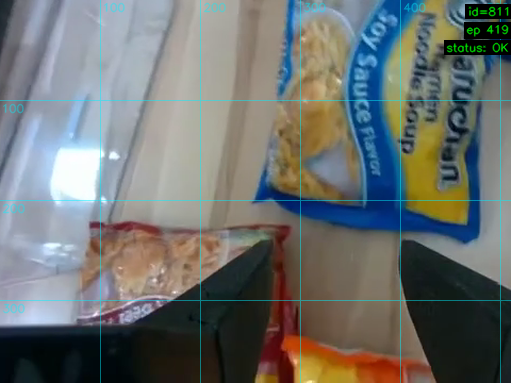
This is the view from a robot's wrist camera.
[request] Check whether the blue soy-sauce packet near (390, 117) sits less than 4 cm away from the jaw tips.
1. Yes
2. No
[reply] 2
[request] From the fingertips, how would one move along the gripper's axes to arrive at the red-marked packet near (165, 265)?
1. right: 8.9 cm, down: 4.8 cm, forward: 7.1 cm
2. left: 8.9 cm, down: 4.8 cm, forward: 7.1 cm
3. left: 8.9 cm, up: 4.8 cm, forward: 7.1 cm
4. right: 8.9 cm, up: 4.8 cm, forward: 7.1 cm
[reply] 2
